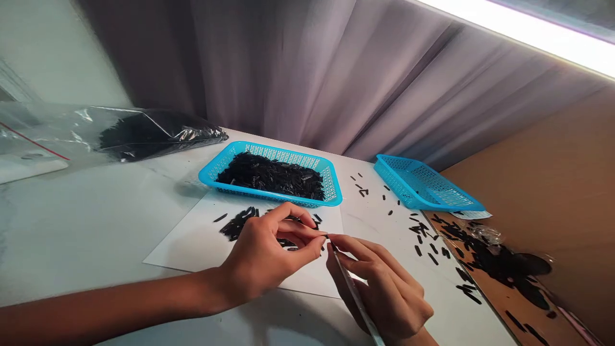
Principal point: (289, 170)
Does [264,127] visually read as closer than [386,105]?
No

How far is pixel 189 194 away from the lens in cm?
29.7

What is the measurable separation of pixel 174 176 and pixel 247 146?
7.45 inches

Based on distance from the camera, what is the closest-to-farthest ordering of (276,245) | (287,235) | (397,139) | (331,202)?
(276,245) → (287,235) → (331,202) → (397,139)

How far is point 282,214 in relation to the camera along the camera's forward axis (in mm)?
164

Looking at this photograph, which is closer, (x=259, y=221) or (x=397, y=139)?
(x=259, y=221)

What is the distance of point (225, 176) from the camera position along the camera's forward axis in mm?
317

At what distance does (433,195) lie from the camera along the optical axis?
495 mm

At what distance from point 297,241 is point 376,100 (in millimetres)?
490

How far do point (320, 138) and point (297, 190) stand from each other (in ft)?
1.121

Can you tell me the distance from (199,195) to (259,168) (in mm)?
137

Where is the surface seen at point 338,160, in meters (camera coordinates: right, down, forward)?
(0.182, -0.047, 0.555)

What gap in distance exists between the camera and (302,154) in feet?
1.391

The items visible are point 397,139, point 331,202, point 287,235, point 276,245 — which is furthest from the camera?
point 397,139

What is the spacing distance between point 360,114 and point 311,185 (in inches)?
13.16

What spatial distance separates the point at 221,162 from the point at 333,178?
26.0 centimetres

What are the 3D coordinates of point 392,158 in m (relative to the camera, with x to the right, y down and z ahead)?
(0.375, -0.055, 0.547)

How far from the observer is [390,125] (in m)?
0.467

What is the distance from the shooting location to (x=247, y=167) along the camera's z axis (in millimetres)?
352

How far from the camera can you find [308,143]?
0.620 metres

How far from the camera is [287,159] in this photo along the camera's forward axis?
42.8 cm

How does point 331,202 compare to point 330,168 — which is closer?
point 331,202

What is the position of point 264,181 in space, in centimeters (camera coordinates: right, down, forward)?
(-4.9, 3.1, 30.6)
